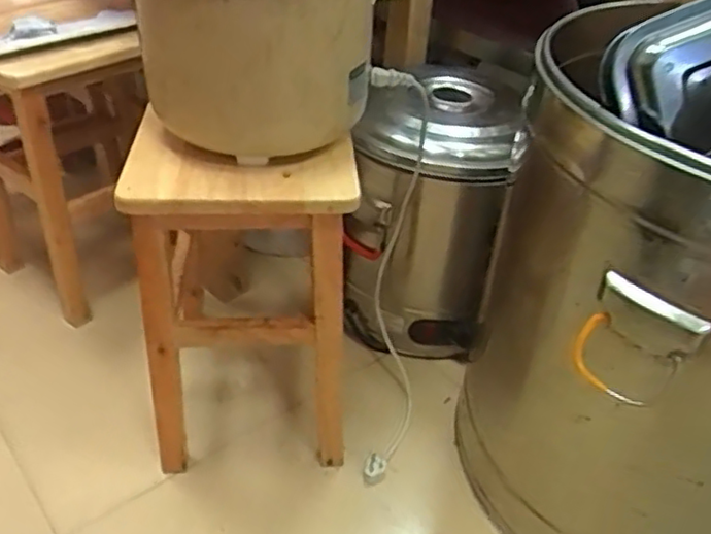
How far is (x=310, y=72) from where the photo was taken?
67.2cm

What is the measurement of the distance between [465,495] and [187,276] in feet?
1.882

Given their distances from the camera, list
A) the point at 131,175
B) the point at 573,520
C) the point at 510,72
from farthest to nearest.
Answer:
1. the point at 510,72
2. the point at 573,520
3. the point at 131,175

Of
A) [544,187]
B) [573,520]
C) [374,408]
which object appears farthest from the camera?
[374,408]

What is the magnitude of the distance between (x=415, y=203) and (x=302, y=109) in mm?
353

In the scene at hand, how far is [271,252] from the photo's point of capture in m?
1.386

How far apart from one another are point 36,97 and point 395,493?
759 mm

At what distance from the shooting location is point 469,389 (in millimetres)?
1044

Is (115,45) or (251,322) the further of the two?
(115,45)

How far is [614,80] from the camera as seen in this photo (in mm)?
563

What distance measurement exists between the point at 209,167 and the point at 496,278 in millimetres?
521

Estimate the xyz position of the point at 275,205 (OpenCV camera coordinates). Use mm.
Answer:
(-82, -63, 707)

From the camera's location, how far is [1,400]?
1.091 meters

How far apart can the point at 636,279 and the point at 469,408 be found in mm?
437

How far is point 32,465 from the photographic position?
3.222ft

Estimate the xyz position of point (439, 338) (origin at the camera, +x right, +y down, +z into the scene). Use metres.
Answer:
(0.141, 0.120, 1.151)

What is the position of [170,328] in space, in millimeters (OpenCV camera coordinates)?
(-219, 73, 811)

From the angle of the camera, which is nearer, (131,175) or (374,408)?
(131,175)

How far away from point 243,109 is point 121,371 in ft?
1.962

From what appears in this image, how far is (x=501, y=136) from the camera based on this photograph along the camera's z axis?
985mm

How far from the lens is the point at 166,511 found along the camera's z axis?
92.3cm

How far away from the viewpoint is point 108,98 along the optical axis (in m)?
1.388
